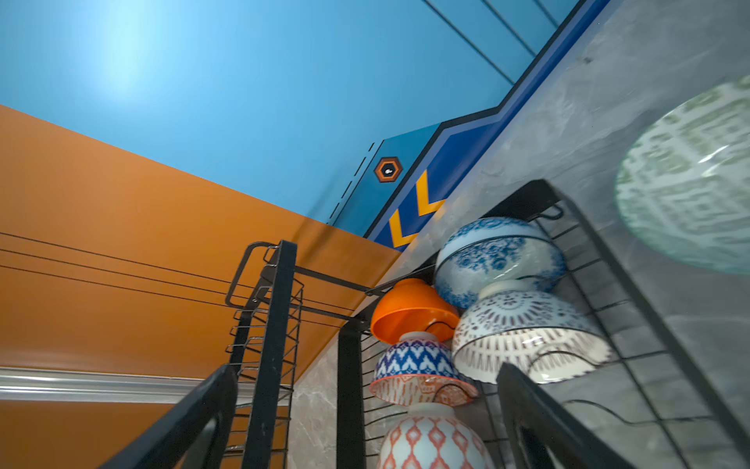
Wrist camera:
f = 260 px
Input: Depth estimate for the pale green patterned bowl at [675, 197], please. In inches, please.
Output: Somewhere near 8.0 in.
Input: how far sideways is the pale green patterned bowl from the tool tip
In inches, please.
Output: Just about 9.6 in right.
